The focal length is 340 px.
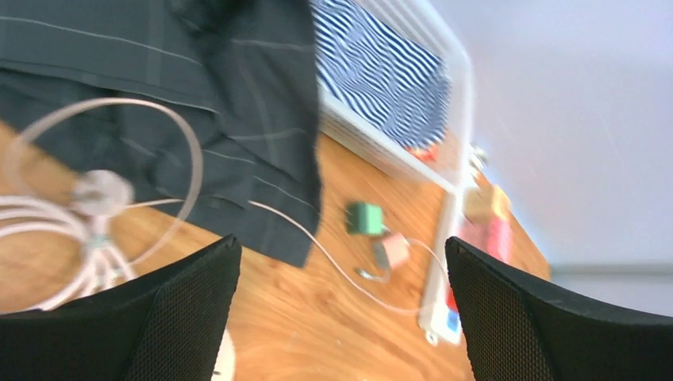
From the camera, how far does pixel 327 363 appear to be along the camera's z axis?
40.5cm

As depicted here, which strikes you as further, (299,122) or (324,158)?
(324,158)

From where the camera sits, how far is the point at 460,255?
0.12m

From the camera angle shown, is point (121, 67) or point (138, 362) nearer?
point (138, 362)

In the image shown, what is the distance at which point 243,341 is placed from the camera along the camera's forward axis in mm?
342

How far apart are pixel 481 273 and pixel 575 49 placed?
1.837ft

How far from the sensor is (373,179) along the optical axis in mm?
507

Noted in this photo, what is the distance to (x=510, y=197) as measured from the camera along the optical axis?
0.82 metres

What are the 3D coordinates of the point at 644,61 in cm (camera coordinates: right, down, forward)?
(43.2, -18.9, 48.5)

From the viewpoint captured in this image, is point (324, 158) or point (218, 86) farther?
point (324, 158)

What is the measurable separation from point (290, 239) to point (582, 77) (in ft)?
1.70

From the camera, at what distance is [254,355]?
13.70 inches

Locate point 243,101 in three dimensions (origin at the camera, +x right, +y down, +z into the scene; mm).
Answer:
(-96, -89, 330)

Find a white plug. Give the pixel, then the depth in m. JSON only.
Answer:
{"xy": [101, 193], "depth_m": 0.259}

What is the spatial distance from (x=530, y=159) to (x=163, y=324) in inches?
30.30

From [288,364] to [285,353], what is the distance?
0.01 meters

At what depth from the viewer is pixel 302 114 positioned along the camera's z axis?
323 millimetres

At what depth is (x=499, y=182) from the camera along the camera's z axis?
796mm
